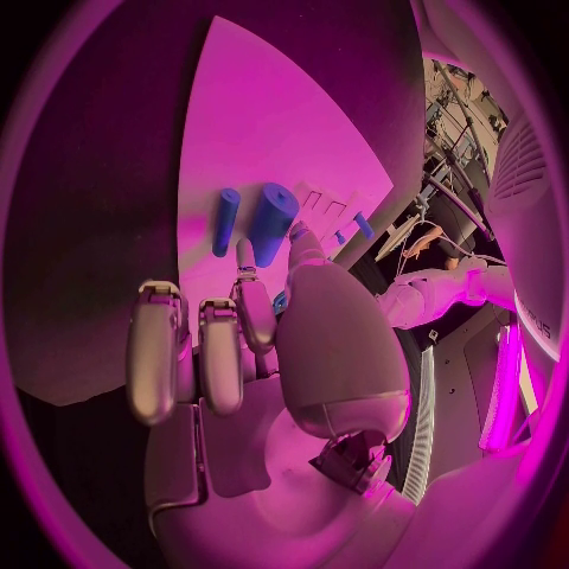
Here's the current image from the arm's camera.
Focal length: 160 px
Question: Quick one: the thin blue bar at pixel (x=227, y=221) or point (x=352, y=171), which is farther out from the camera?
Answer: Point (x=352, y=171)

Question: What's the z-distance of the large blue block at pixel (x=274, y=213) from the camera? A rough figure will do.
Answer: 12 cm

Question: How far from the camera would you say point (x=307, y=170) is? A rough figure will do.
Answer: 14 cm

